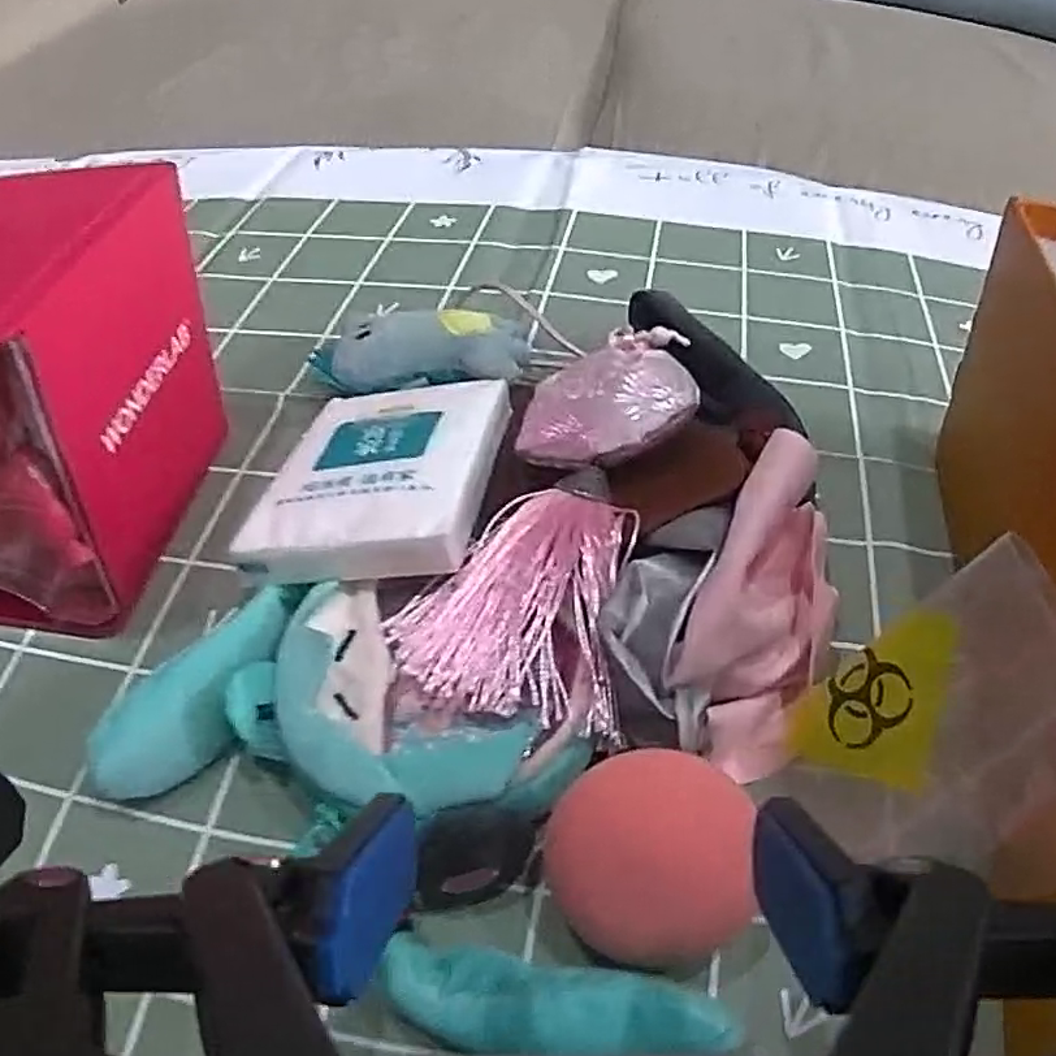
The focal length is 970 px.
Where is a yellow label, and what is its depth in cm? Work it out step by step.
Location: (878, 705)
Edge pixels: (849, 778), (889, 624)
Apparent span = √((889 - 849)² + (778 - 624)²) = 159 px
Physical span ≈ 4.3 cm
Depth = focal length · physical span / apparent span = 970 · 4.3 / 159 = 26.2 cm
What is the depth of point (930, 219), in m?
0.56
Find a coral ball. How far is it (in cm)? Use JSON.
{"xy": [649, 860], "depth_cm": 22.0}
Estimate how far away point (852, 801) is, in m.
0.25
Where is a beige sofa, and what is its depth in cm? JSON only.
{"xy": [604, 50], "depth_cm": 78.6}
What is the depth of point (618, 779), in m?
0.23
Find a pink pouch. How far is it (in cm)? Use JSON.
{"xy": [624, 398], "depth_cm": 31.7}
